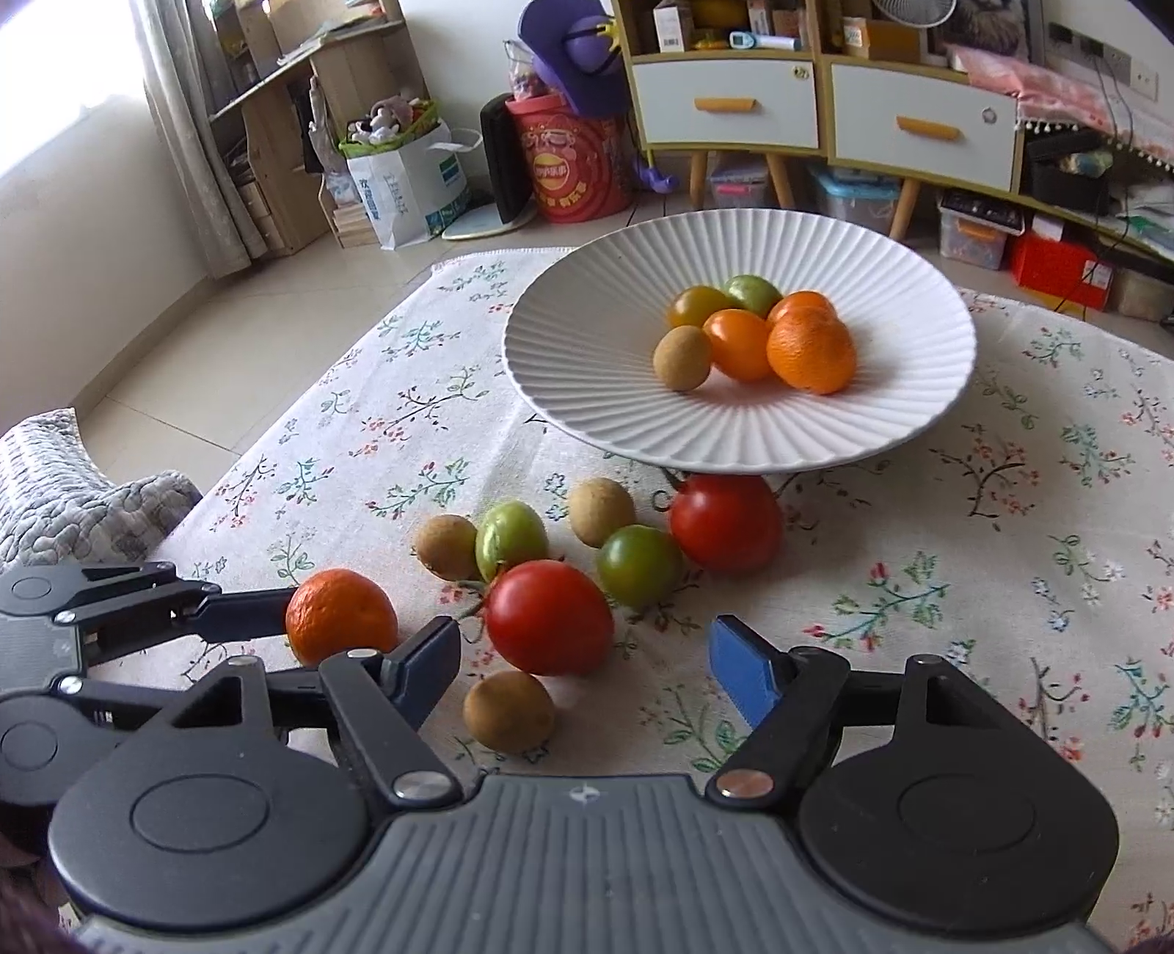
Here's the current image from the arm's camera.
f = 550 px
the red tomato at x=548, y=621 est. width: 3.7 cm
